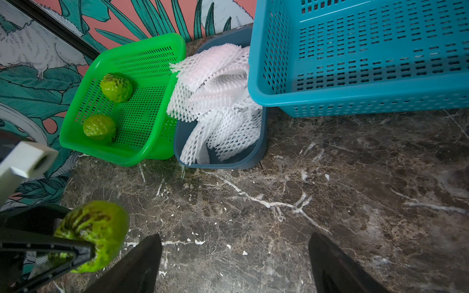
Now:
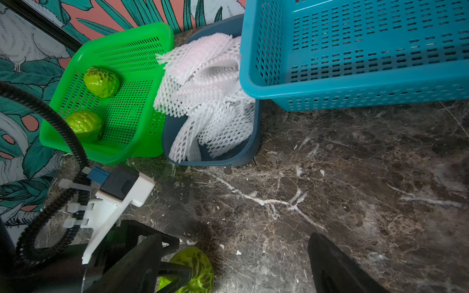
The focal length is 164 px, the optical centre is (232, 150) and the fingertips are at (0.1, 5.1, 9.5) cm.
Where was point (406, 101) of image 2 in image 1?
[409, 109]
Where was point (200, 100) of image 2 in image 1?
[210, 106]
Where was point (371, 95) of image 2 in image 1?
[374, 103]
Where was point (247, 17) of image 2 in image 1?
[256, 28]
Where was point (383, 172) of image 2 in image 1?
[387, 177]
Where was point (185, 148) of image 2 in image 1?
[195, 151]
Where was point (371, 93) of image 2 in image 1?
[375, 101]
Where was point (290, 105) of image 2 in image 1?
[296, 111]
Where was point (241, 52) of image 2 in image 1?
[250, 61]
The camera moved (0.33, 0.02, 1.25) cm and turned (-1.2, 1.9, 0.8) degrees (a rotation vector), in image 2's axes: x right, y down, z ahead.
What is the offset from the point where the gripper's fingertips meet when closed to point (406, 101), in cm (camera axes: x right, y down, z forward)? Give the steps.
Match in image 1: (409, 109)
Lens distortion: small
Without the rotation = (409, 109) rotated by (1.2, -1.9, -0.8) degrees = (398, 104)
Shift in x = 398 - 406 = -8 px, too small to triangulate
Depth: about 19.8 cm
Right of the camera: about 21.0 cm
Down from the camera: about -5.6 cm
Offset = (right, down, depth) - fingertips = (21.0, -5.6, 19.8) - (0.1, 5.1, 9.5) = (20.9, -10.7, 10.3) cm
If I closed now, would that point be between the fingertips? no
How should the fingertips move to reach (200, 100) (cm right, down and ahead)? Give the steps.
Match in image 1: (210, 106)
Lens distortion: small
Without the rotation = (210, 106) rotated by (1.2, -1.9, -0.8) degrees = (204, 102)
Shift in x = 204 - 200 = 4 px, too small to triangulate
Depth: about 22.7 cm
Right of the camera: about -4.4 cm
Down from the camera: about -6.5 cm
Offset = (right, down, depth) - fingertips = (-4.4, -6.5, 22.7) - (0.1, 5.1, 9.5) = (-4.5, -11.6, 13.2) cm
If I closed now, would that point be between the fingertips? no
